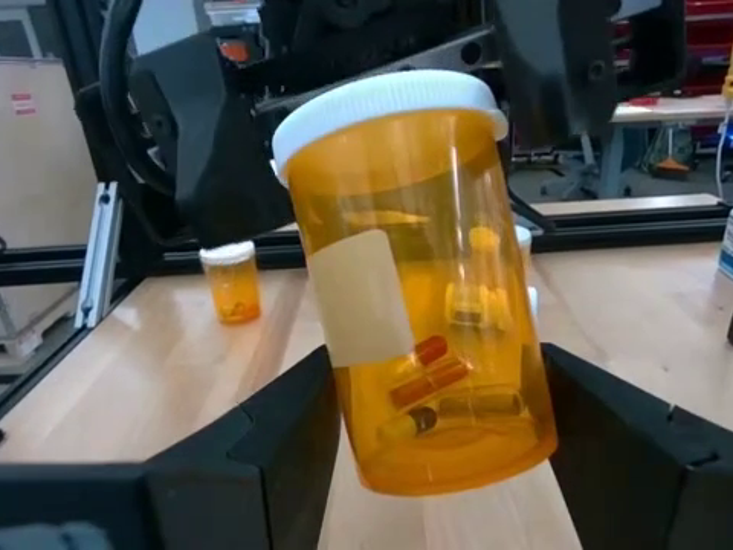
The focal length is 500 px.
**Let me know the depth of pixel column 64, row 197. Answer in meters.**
Roughly 2.268 m from the viewpoint.

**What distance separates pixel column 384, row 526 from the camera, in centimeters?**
About 23.9 cm.

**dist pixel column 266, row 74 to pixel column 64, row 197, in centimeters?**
approx 250.5 cm

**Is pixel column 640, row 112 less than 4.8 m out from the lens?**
yes

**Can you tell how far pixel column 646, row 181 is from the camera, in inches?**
137.4 in or so.

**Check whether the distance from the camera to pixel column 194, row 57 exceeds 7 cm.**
yes

